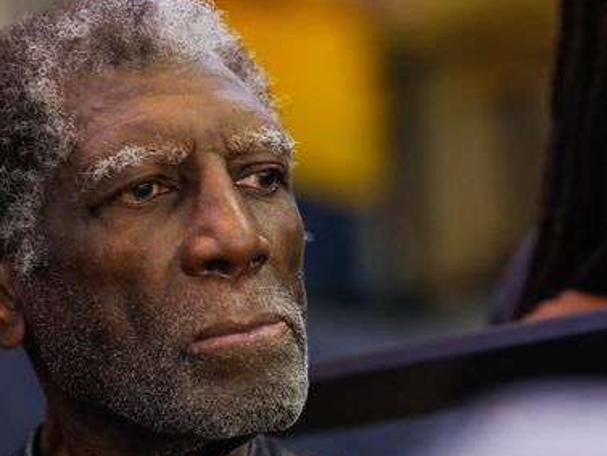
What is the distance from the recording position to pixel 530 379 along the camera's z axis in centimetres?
309

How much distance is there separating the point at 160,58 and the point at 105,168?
0.57 feet

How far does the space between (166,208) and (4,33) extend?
0.40 metres

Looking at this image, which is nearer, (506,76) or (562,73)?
(562,73)

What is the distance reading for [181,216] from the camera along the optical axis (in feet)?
8.22

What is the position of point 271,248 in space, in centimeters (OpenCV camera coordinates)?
(-3, 2, 254)

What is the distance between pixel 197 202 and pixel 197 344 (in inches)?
6.4

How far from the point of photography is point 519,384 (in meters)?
3.09

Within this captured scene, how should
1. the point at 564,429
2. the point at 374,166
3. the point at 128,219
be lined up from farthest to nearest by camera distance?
the point at 374,166 > the point at 128,219 > the point at 564,429

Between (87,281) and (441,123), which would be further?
(441,123)

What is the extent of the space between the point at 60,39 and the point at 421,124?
25.8 ft

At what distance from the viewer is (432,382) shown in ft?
10.4

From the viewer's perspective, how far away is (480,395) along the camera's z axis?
3144 millimetres

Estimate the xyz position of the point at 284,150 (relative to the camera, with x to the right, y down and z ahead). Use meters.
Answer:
(-0.02, -0.08, 2.67)

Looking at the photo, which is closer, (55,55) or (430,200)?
(55,55)

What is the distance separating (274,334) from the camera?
2454 millimetres

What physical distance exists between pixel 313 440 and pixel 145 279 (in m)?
1.63

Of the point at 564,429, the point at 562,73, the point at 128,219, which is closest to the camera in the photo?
the point at 564,429

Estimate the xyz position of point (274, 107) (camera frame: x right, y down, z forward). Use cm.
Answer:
(-3, -14, 287)

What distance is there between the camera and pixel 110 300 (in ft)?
8.27

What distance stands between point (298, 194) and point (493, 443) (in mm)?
7790

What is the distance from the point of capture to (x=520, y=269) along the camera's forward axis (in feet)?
11.4

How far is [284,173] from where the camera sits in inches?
105
